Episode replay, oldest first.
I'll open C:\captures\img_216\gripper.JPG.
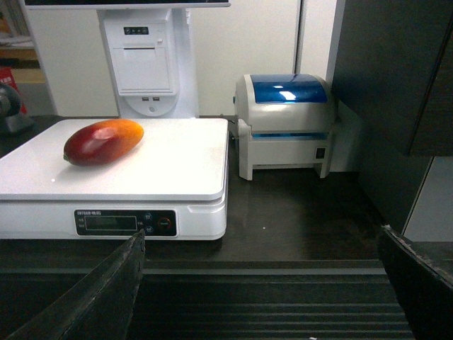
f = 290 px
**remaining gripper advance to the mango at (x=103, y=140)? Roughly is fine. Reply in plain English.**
That'd be 28 cm.

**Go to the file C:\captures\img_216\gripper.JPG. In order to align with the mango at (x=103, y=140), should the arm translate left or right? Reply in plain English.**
It's left for the mango at (x=103, y=140).

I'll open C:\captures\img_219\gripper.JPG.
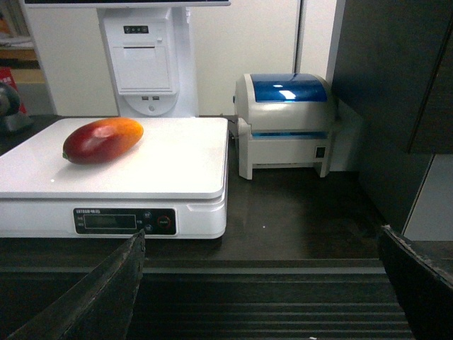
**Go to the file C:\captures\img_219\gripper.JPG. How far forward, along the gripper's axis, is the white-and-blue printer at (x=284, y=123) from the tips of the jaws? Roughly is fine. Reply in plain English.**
I'd say 39 cm.

